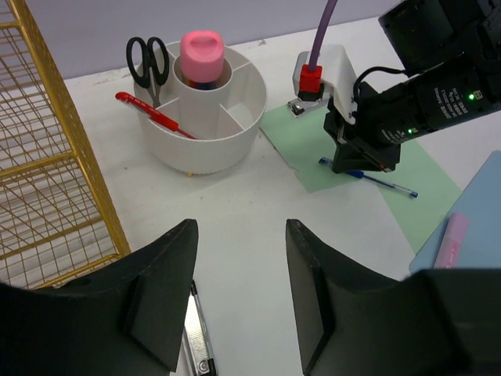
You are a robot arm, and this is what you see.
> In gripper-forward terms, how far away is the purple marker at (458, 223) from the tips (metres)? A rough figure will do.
0.15
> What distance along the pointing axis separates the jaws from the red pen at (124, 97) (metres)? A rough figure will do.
0.16
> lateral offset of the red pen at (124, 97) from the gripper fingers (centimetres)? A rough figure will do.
11 left
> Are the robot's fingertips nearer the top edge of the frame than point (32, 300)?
yes
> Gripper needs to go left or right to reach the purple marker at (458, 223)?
right
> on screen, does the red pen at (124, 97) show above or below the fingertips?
above
